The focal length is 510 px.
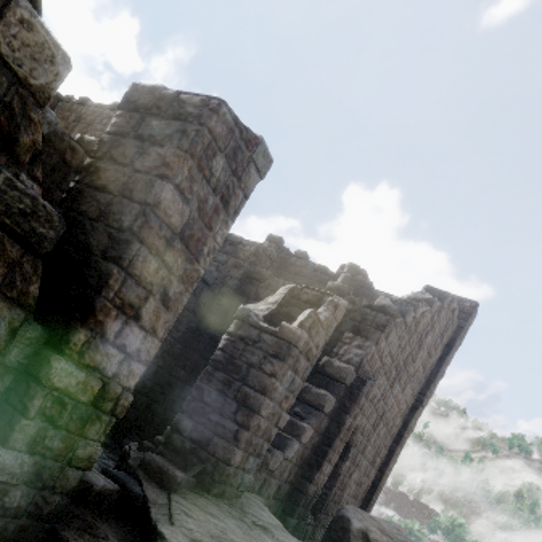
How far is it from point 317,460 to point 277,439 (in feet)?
7.24

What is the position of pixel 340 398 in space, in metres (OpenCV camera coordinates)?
(1.71, 3.29, 13.39)

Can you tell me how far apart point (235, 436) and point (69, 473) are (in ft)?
12.5

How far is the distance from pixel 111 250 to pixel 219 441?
188 inches

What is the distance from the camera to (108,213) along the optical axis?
5.16 m

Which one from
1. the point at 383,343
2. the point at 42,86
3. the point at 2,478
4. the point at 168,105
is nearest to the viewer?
the point at 42,86

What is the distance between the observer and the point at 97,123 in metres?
22.5

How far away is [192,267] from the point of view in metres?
5.80

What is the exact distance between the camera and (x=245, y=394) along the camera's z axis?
28.6ft

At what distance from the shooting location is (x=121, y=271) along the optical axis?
485 centimetres

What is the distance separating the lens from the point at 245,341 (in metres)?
9.26

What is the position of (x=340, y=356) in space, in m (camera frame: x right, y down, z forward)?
(1.74, 2.28, 13.88)

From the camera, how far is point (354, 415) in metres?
13.9

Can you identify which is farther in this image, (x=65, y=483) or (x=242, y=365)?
(x=242, y=365)

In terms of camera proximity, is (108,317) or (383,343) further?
(383,343)

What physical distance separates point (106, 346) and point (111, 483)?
2594mm

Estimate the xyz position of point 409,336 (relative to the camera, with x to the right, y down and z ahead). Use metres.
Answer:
(4.30, 2.20, 17.41)

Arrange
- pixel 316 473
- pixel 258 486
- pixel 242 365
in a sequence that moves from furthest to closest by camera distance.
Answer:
pixel 316 473 > pixel 258 486 > pixel 242 365

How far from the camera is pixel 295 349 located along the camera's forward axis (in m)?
9.02

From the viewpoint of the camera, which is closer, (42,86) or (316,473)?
(42,86)

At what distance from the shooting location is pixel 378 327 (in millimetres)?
14684

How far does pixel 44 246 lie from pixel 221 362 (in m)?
5.34

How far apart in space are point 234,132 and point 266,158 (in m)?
0.75
